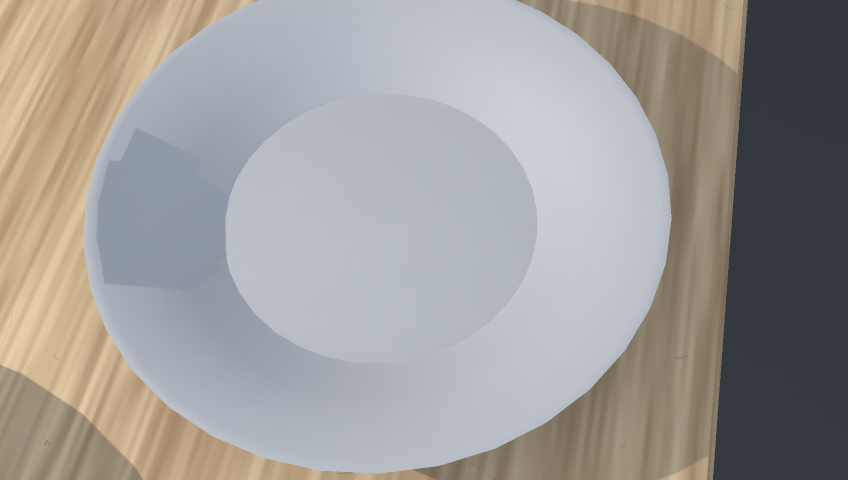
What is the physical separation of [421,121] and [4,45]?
0.508 feet

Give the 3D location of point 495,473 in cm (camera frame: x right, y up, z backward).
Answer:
(2.0, -6.4, -27.7)

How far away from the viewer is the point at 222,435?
262mm

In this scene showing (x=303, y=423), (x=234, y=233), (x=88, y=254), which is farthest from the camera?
(x=234, y=233)

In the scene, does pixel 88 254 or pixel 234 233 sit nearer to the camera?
pixel 88 254

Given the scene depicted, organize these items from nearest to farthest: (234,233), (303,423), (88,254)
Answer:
(303,423), (88,254), (234,233)

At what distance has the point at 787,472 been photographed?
1040 mm

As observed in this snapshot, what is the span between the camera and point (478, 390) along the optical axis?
10.82 inches

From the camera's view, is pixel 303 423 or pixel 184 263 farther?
pixel 184 263

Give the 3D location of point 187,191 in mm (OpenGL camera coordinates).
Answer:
(-74, 15, -315)

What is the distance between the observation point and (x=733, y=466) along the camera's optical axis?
3.428 ft

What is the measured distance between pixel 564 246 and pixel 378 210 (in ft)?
0.194

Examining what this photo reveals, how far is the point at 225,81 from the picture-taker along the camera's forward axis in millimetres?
330

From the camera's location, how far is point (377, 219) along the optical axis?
0.314m

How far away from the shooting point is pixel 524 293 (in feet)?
0.979

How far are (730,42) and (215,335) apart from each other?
20.3 cm

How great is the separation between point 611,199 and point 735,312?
0.886 meters

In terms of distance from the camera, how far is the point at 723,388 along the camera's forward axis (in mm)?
1088

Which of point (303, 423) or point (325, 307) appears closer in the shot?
point (303, 423)

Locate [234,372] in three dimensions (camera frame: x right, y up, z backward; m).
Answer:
(-0.053, -0.037, -0.280)

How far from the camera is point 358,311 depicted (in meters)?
0.298

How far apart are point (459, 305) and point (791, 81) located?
1.124 metres

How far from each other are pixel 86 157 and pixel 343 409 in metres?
0.131
